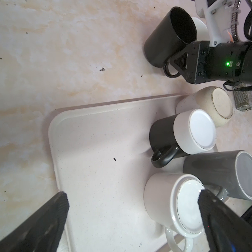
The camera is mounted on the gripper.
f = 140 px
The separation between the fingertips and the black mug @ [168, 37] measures 30.1 cm.
